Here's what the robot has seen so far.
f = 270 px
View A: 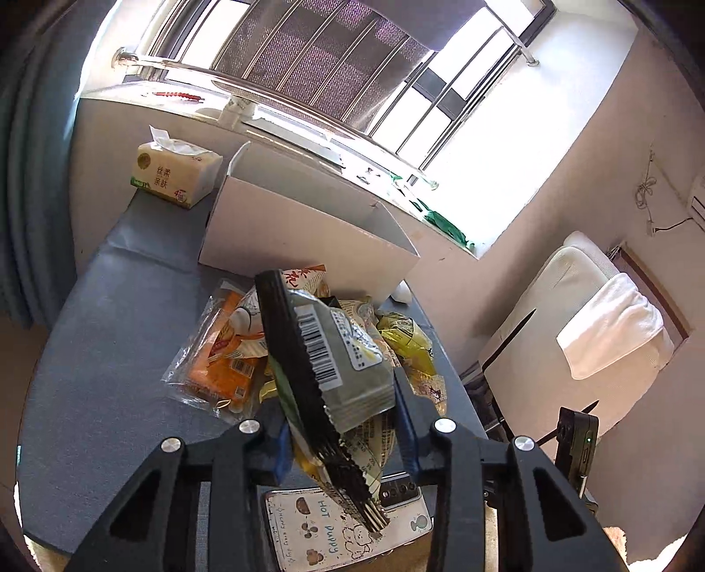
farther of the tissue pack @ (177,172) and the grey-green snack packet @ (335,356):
The tissue pack
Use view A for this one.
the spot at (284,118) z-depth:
76.4 cm
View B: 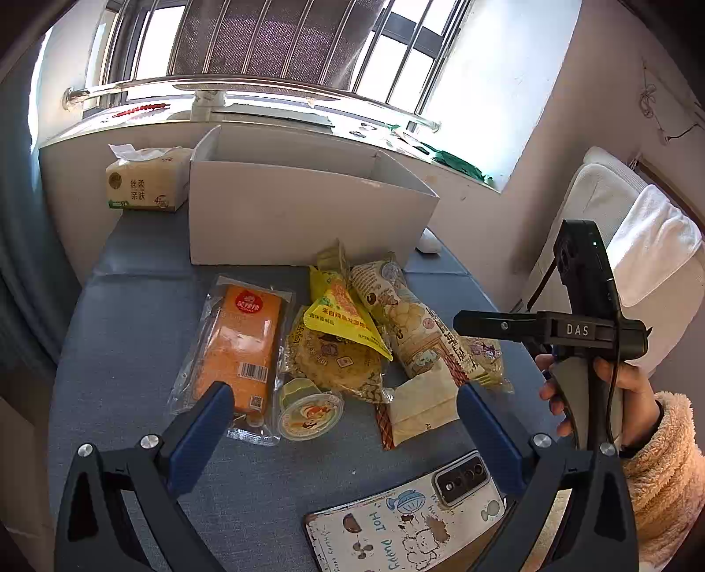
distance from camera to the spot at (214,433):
8.7 cm
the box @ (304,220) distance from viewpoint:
27.5 cm
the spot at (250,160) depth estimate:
37.2 cm
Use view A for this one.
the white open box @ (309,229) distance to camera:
30.7 cm
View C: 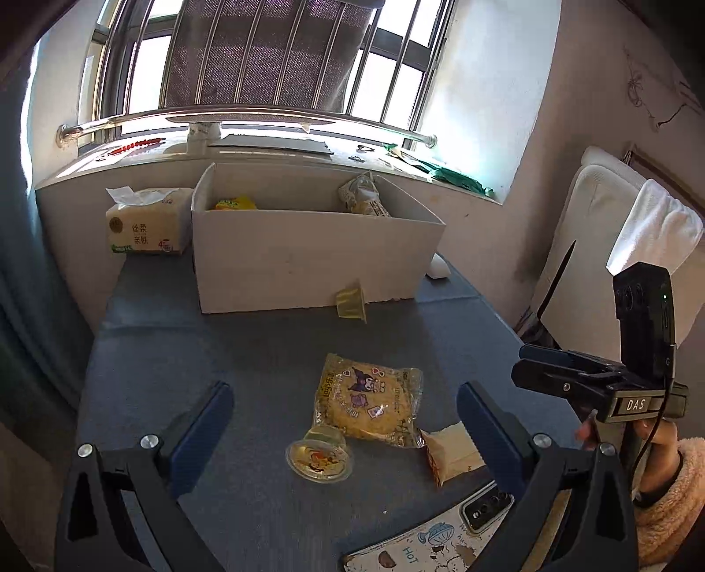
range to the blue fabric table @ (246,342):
25.6 cm
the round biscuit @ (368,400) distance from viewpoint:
22.1 cm
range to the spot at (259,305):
28.9 cm
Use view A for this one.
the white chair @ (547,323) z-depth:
64.5 cm
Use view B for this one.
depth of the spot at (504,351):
32.6 cm
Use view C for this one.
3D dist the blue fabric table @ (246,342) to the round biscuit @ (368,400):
13.1 cm
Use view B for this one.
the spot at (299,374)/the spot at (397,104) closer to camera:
The spot at (299,374)
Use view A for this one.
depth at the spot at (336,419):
8.1 cm
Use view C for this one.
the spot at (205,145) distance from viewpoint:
45.3 cm
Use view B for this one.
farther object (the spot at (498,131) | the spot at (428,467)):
The spot at (498,131)
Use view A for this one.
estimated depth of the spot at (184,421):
17.1 cm
